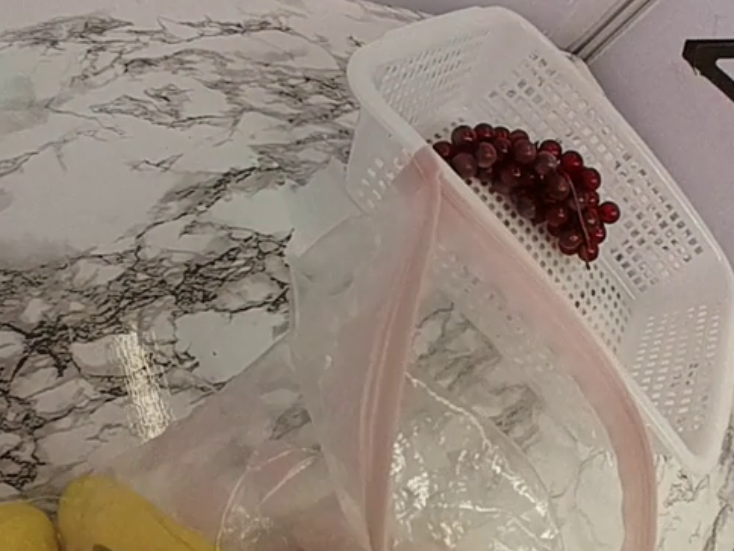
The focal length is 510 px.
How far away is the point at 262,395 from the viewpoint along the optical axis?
26.7cm

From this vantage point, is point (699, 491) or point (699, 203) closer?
point (699, 491)

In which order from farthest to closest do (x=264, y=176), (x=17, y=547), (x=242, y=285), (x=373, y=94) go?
1. (x=264, y=176)
2. (x=242, y=285)
3. (x=373, y=94)
4. (x=17, y=547)

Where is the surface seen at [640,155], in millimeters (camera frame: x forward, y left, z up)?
(412, -248, 113)

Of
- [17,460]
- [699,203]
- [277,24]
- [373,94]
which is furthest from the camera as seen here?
[699,203]

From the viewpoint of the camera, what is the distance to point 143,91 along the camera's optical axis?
323mm

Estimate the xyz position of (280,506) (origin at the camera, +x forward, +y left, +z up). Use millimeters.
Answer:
(242, 45, -118)

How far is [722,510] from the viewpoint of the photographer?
0.41 metres

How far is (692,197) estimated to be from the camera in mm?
656

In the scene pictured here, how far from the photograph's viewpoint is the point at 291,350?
0.919 ft

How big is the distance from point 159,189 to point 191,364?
11.2 centimetres

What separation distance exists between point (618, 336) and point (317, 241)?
0.30 m

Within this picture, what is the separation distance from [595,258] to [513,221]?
0.275 ft

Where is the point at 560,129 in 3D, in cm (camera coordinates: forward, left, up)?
(43.8, -17.8, 13.7)

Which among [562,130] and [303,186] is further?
[562,130]

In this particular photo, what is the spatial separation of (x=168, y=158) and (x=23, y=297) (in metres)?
0.13

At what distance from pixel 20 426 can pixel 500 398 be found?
0.29 metres

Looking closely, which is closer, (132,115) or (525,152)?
(132,115)

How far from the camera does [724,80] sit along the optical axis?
0.870 ft

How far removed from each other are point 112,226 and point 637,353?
429 mm

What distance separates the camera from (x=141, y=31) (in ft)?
1.14

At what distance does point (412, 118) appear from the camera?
396 mm

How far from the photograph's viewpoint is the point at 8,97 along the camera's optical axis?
10.70 inches
